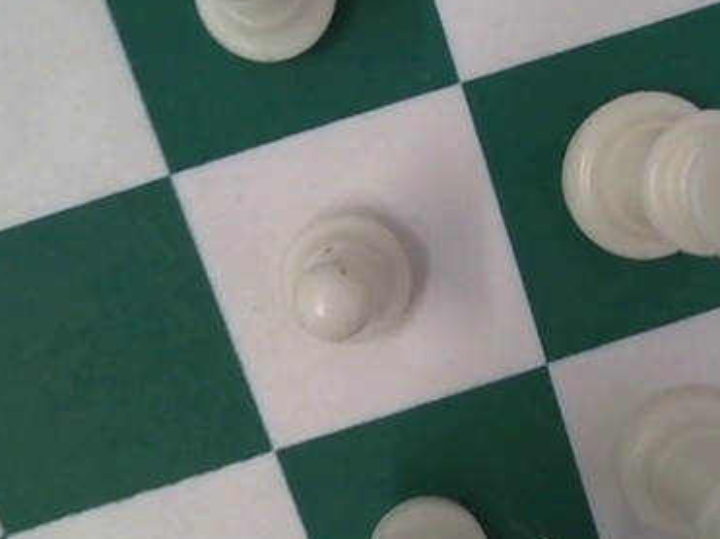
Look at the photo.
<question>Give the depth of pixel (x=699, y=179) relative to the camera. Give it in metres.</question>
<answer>Approx. 0.067m.</answer>
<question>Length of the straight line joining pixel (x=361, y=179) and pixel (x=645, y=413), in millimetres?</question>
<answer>Approx. 47mm.</answer>
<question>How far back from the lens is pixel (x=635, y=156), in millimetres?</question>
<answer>Approx. 91mm.</answer>
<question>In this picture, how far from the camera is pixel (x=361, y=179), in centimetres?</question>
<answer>Approx. 10.4cm.</answer>
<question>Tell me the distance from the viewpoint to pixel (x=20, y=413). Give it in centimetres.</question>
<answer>Approx. 10.9cm.</answer>
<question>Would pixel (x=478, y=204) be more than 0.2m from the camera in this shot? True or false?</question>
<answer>False.</answer>
